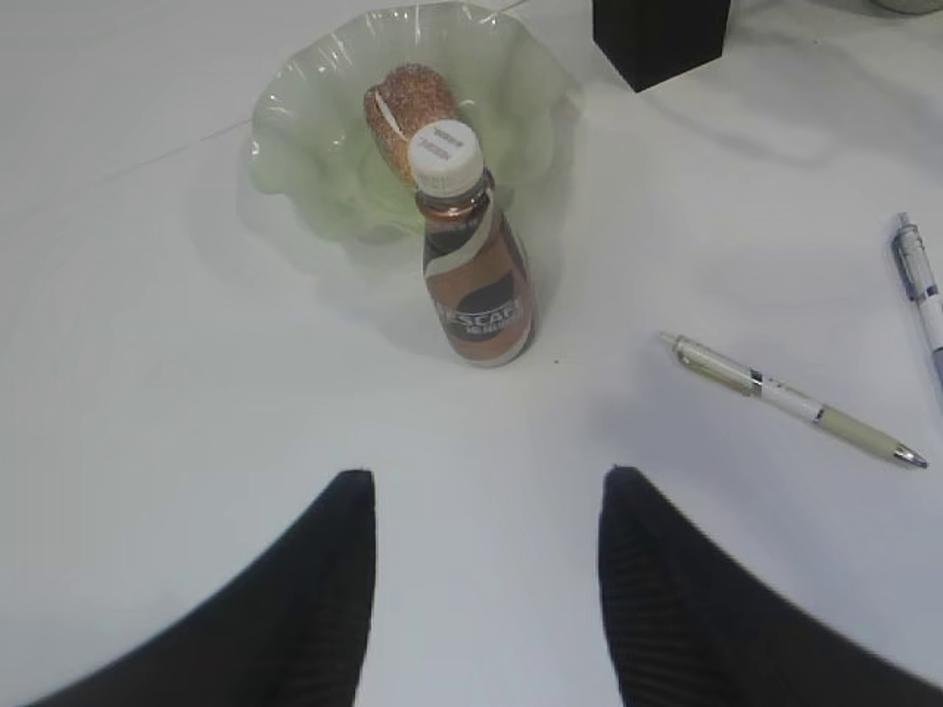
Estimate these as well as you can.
### How far are the fingers' ends from the bread, in centimetres? Number only.
40.0

### Quick check: fingertips to the coffee bottle, along the approach axis, how far, in centimetres? Number only.
23.7

### How far do I need to slide sideways to line up with the coffee bottle, in centimetres?
0.4 left

